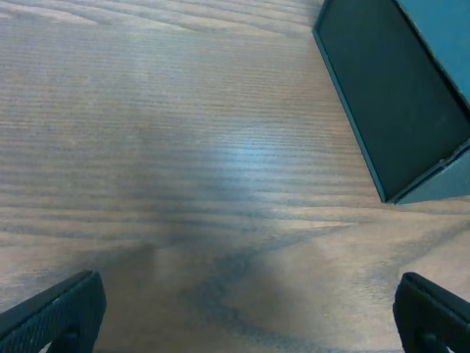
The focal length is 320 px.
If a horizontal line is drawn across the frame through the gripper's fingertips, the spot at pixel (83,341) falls below it.
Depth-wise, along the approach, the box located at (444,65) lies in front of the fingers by 4.2 inches.
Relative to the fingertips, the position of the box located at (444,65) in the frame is higher.
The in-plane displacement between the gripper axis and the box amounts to 4.1 inches right and 2.0 inches up.
